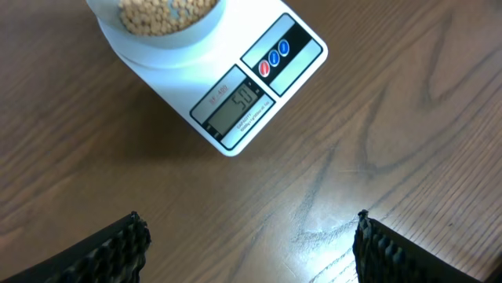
the scale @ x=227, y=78 depth (from camera) (cm):
25
the scale L/R of the jaws:
left
forward distance from the jaw tips along the gripper's axis to the display (cm):
17
in-hand camera vertical offset from the gripper axis to the scale (cm):
2 up
the display lateral offset from jaws (cm):
1 left
